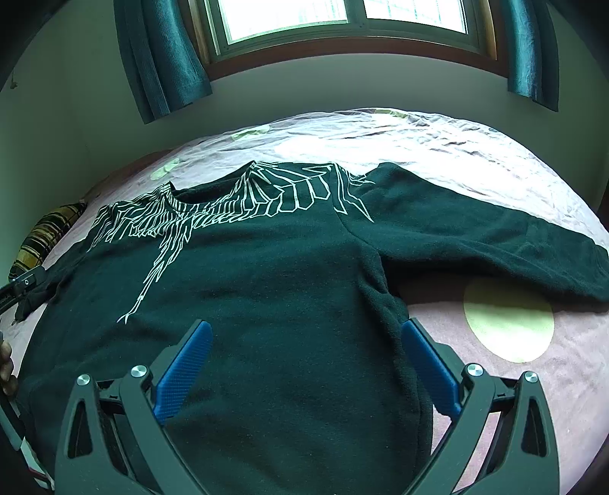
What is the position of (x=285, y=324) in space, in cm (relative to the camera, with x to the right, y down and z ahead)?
(-1.5, 5.3, 18.0)

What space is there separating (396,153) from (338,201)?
19.8 cm

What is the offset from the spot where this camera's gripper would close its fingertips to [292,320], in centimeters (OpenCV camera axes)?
(-1.1, 1.4, 5.3)

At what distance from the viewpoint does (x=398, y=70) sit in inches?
22.14

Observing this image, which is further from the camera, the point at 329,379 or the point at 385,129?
the point at 385,129

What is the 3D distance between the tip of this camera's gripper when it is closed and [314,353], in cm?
4.7

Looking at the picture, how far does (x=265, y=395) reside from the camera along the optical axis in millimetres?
142

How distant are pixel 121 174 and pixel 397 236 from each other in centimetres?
95.7

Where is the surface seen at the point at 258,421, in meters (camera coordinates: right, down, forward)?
(-0.031, 0.110, 0.127)

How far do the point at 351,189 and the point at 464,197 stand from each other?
163mm

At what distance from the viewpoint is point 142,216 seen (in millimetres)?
361

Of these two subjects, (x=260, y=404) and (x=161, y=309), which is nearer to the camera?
(x=260, y=404)

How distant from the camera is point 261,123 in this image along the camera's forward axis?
745 millimetres

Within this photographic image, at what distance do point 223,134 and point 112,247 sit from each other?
46.3cm

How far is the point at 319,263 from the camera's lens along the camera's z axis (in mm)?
214

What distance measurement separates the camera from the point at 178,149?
2.092ft

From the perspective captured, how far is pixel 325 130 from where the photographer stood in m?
0.482

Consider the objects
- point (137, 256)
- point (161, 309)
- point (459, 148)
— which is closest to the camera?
point (161, 309)

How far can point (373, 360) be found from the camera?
0.497 ft

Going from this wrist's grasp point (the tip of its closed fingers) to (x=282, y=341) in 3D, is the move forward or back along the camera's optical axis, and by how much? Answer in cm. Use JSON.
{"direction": "forward", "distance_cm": 4.1}

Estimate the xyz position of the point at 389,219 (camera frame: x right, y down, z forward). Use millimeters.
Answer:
(94, -41, 249)

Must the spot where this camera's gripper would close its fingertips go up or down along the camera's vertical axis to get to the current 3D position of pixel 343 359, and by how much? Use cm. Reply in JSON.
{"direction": "down", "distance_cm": 3.7}

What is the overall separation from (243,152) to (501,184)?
52.1 centimetres

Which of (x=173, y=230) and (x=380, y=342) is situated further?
(x=173, y=230)

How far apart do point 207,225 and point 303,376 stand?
22.8 centimetres

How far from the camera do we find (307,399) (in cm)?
13.8

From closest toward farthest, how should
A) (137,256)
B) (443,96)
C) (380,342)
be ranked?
(380,342) → (137,256) → (443,96)
